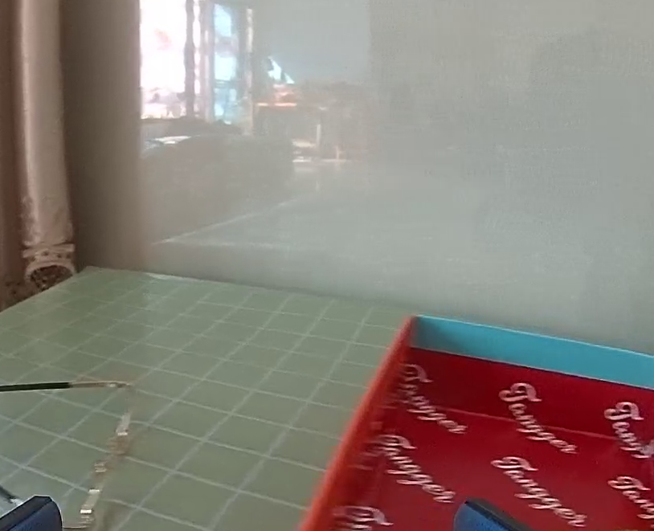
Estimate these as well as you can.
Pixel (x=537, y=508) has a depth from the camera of 25.7 centimeters.
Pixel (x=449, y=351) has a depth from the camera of 34.3 centimeters.
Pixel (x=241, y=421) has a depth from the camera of 32.3 centimeters.
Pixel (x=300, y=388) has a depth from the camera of 36.7 centimeters.
